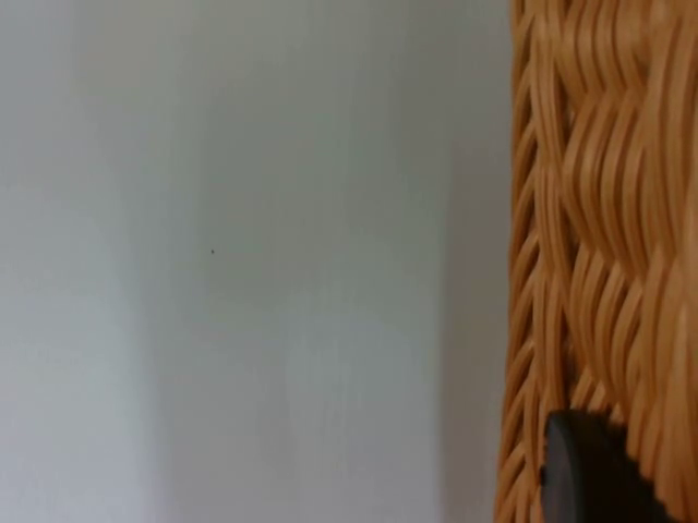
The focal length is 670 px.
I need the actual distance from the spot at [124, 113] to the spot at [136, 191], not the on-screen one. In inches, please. I get 0.8 in.
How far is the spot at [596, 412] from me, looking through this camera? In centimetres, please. Estimated at 13.3 cm.
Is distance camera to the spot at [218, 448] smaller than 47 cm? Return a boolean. true
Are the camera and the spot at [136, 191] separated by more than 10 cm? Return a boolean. true
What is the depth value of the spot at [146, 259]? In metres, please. It's 0.195 m away.
